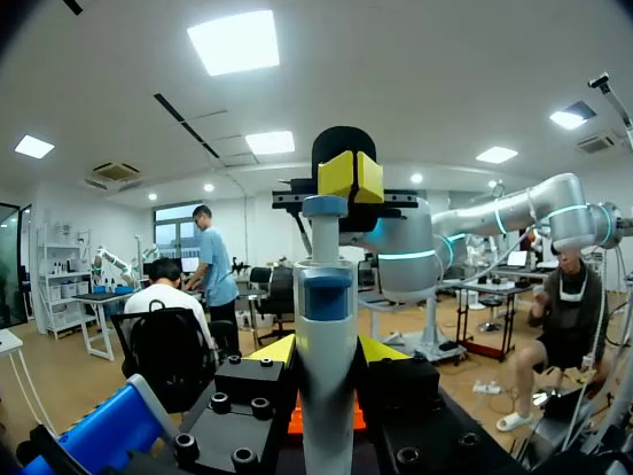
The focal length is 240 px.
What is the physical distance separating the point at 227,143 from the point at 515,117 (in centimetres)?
377.5

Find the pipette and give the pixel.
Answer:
(327, 303)

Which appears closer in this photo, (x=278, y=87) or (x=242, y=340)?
(x=278, y=87)

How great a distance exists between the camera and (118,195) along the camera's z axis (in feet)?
12.11

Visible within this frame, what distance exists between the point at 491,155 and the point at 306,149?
3.16 meters

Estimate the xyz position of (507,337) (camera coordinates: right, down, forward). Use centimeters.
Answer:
(220.6, 114.9, 199.6)

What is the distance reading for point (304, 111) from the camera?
241.8 centimetres

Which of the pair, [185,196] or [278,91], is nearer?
[278,91]

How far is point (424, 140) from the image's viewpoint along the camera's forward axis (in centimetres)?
312.0

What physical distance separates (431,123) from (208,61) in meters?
2.58

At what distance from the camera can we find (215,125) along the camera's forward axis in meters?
2.43

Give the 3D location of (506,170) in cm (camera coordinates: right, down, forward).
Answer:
(403.5, -148.7, 390.2)

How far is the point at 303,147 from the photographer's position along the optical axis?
337.4 centimetres

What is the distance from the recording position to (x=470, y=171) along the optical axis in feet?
13.25

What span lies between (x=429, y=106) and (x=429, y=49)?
0.93 m

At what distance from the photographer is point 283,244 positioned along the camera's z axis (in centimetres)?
518.0

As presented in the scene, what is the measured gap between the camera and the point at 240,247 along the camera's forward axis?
5.19 m

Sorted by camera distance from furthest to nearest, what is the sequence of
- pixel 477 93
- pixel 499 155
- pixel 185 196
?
pixel 185 196 → pixel 499 155 → pixel 477 93
